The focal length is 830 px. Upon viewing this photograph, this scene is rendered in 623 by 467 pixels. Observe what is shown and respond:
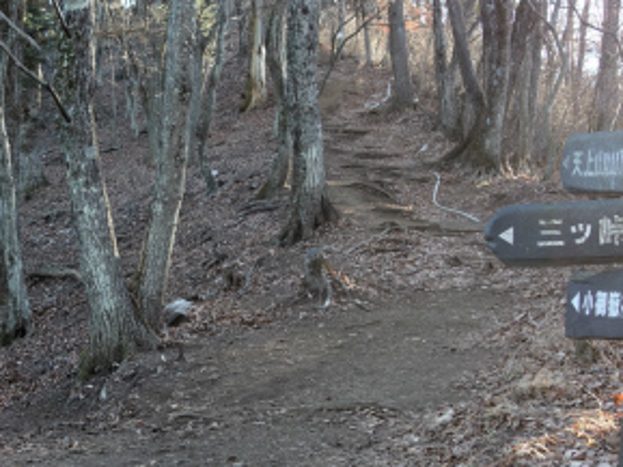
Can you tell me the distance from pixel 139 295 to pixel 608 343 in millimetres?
5437

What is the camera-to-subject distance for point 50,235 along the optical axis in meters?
18.5

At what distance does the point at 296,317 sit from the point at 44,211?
1164cm

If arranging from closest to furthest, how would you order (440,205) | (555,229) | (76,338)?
1. (555,229)
2. (76,338)
3. (440,205)

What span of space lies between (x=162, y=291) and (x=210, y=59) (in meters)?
26.0

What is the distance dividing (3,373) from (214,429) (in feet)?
16.4

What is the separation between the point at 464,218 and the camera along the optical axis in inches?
608

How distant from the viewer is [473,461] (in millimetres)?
6365

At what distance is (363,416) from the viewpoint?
802cm

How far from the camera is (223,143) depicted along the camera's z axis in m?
24.9

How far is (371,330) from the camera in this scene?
10.4m

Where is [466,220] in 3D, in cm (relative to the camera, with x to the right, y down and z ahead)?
(266, -20, 1523)

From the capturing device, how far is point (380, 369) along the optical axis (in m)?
9.16

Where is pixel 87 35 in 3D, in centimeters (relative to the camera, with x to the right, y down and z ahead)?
(-254, -224, 923)

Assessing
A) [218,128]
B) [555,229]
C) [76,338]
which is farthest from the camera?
[218,128]

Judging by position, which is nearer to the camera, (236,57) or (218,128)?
(218,128)

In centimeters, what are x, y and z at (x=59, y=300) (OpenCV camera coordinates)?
(-437, 115, 1387)

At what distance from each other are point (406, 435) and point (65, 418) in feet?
13.1

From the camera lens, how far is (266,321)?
1111cm

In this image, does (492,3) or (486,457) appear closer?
(486,457)

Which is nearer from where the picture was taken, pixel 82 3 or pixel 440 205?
pixel 82 3

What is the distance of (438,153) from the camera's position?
21.6 meters

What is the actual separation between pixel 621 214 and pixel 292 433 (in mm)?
4464
